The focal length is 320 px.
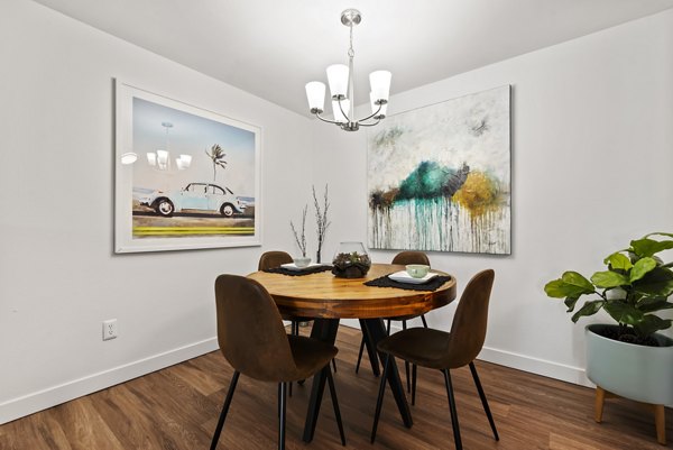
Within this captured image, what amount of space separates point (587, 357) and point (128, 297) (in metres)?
3.07

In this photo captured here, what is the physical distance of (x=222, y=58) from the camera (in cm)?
252

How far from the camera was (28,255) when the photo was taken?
1870 mm

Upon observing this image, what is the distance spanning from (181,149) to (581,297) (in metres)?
3.25

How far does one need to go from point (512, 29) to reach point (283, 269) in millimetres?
2251

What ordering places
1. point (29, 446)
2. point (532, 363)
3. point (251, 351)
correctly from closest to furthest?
point (251, 351)
point (29, 446)
point (532, 363)

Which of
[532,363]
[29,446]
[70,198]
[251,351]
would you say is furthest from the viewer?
[532,363]

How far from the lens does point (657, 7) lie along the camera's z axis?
1941 millimetres

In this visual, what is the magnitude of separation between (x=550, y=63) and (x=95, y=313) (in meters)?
3.71

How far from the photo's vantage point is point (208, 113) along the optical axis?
279 cm

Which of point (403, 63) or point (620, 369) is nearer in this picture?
point (620, 369)

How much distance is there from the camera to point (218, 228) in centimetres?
287

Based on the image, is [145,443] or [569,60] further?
[569,60]

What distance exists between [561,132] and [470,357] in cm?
184

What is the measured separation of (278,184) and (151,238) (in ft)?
4.68

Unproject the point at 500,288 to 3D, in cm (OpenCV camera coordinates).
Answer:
(134, 52, 258)

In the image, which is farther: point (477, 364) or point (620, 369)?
point (477, 364)

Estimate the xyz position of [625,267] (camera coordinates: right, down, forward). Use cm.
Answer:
(154, 23, 168)

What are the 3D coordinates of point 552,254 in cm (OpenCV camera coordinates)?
(162, 22, 236)

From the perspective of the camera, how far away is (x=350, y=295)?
1.37 meters

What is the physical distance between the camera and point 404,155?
309 centimetres

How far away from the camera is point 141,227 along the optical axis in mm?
2361

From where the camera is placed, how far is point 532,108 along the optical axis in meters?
2.43
